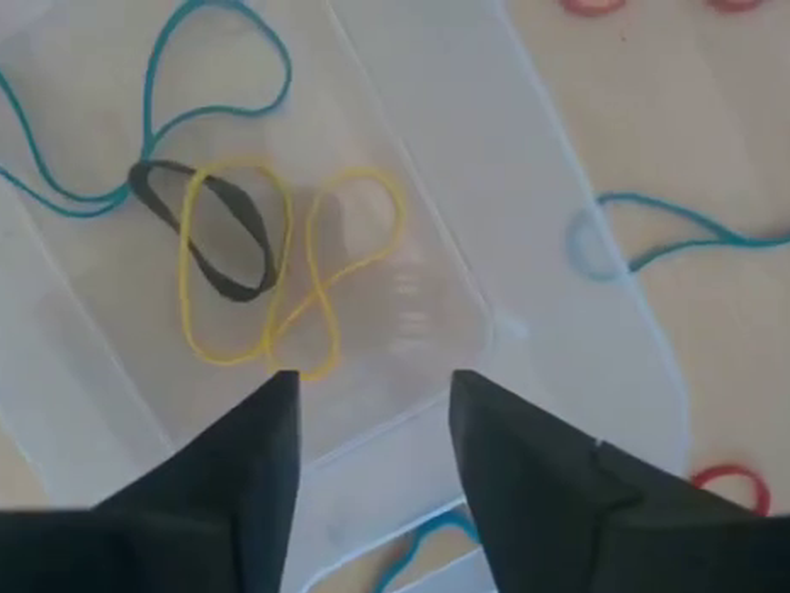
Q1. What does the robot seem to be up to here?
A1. It seems to be picking up or sorting rubber bands, with some in a clear container and others on the table.

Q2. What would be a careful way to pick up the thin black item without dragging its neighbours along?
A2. Pinch one free edge of the black band and lift it slowly so the yellow and teal bands touching it can slip away.

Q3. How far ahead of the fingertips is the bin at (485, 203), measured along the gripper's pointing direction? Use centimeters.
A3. 9 centimeters

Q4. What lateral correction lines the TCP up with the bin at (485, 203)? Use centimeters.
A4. right by 5 centimeters

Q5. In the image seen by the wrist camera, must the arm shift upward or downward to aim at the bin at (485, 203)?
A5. up

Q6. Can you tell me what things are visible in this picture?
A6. There are teal, yellow and black rubber bands, some red loops, a translucent plastic bin with part of another at the bottom edge, a light tan surface and dark gripper fingers.

